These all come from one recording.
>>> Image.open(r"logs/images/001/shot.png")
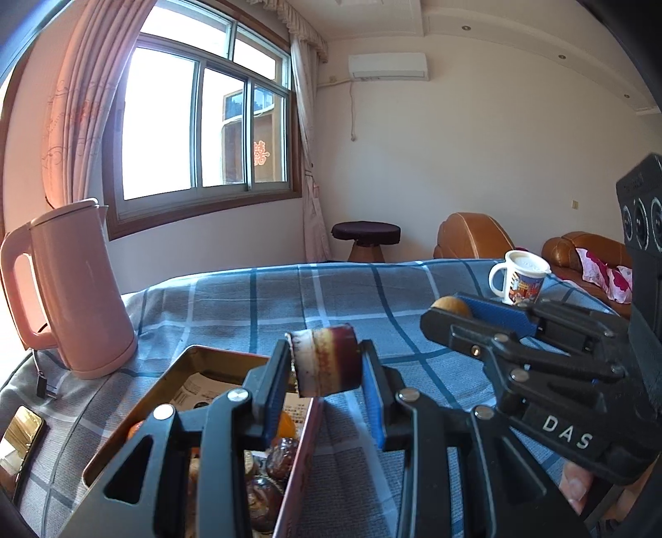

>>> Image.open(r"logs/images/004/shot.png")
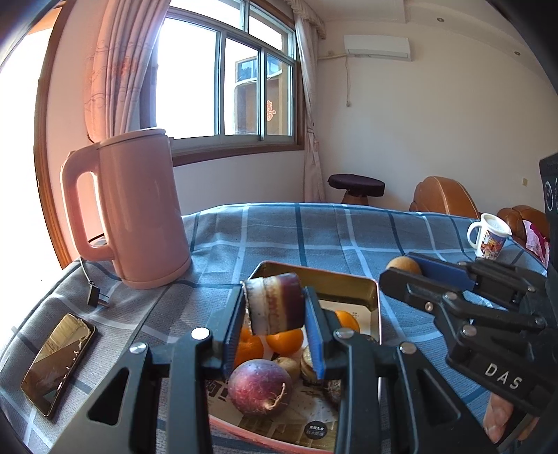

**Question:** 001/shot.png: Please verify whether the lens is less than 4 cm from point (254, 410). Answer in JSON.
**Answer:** {"answer": false}

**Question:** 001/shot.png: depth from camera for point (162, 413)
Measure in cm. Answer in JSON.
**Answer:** {"answer_cm": 6.2}

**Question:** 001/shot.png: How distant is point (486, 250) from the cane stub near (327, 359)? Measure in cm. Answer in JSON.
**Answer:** {"answer_cm": 134.0}

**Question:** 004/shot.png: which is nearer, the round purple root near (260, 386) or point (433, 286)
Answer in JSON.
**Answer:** {"answer": "point (433, 286)"}

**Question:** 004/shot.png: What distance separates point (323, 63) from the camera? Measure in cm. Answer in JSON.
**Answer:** {"answer_cm": 191.7}

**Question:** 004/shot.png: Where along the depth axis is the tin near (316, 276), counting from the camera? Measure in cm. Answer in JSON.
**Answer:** {"answer_cm": 26.0}

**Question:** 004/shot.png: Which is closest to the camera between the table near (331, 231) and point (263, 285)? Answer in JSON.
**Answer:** {"answer": "point (263, 285)"}

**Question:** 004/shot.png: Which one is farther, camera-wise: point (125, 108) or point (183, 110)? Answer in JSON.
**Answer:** {"answer": "point (183, 110)"}

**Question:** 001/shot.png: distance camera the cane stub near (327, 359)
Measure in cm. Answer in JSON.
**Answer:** {"answer_cm": 10.4}

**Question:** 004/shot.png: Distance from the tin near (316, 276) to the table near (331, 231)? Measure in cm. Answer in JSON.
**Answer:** {"answer_cm": 16.6}

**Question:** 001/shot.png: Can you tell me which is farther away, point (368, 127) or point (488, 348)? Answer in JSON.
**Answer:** {"answer": "point (368, 127)"}

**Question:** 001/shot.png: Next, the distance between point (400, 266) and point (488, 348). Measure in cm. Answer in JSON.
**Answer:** {"answer_cm": 37.4}

